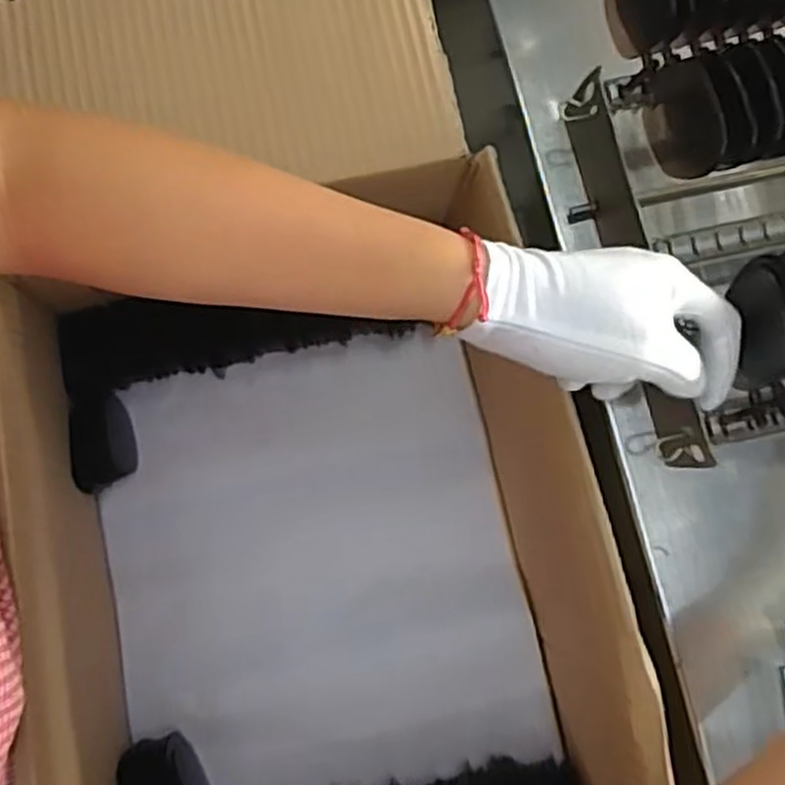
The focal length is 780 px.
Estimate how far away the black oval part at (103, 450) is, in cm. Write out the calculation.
Opposite edges: (98, 395), (98, 493)
True span ≈ 6.6 cm
Span in pixels = 493 - 395 = 98 px
Depth = focal length · true span / span in pixels = 780 · 6.6 / 98 = 52.5 cm
